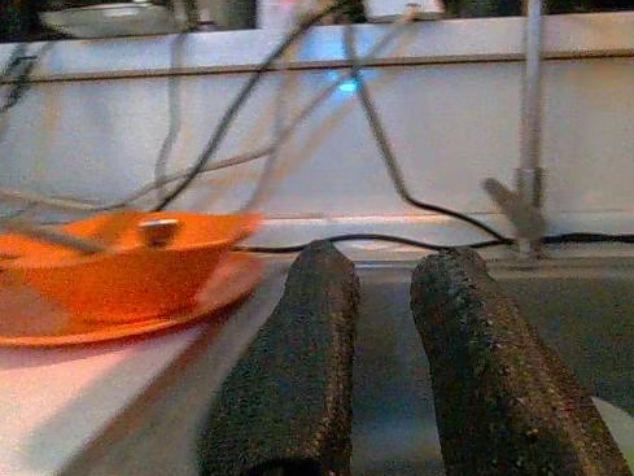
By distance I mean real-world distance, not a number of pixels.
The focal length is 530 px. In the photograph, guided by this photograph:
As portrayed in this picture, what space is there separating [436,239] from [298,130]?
0.605 ft

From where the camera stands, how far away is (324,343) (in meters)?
0.070

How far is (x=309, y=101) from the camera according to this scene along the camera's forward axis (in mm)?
539

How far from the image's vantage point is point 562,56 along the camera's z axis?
0.498 m

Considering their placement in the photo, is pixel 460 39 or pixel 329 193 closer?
pixel 460 39

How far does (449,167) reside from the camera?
0.539 m

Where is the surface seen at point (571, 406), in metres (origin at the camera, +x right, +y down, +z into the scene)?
(0.031, 0.020, 0.062)

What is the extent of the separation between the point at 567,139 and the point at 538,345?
20.71 inches

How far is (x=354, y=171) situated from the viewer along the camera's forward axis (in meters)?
0.555

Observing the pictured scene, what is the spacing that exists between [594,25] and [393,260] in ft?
0.975

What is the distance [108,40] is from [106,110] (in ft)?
0.243

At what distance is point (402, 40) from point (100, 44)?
0.314m

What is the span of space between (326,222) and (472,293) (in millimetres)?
489

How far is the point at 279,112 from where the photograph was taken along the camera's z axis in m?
0.544

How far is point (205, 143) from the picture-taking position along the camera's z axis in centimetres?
56.6

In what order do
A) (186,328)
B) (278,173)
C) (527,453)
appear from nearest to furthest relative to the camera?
(527,453)
(186,328)
(278,173)

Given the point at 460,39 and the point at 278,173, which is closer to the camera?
the point at 460,39

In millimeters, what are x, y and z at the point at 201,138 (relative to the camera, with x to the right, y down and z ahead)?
(-123, -107, 566)

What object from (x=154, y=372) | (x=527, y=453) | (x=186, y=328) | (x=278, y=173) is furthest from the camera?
(x=278, y=173)

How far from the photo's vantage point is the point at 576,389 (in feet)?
0.213

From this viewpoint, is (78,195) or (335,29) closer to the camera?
(335,29)

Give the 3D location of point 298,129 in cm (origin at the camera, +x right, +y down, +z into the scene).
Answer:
(-1.9, -11.5, 54.7)

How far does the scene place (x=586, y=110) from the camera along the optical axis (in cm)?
51.8
